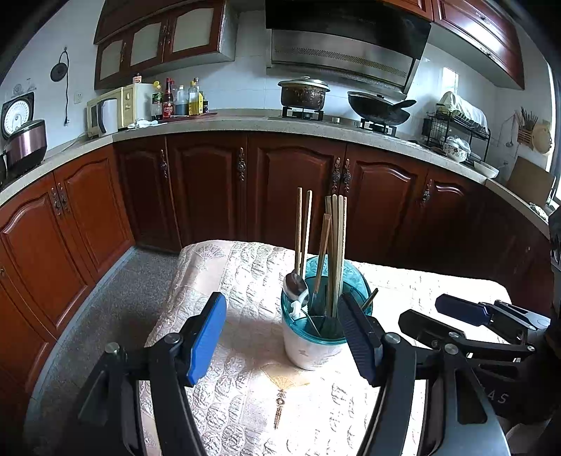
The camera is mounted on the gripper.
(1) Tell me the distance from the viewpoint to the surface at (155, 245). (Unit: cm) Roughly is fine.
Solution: 119 cm
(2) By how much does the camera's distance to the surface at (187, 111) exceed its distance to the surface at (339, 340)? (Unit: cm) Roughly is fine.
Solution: 79 cm
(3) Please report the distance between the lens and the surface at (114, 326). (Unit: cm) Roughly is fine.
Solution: 77 cm
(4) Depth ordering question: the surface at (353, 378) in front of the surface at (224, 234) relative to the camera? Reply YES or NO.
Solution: YES
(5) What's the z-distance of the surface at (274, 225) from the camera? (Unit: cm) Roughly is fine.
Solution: 101 cm
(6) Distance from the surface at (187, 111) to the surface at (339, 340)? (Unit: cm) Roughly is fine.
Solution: 132 cm
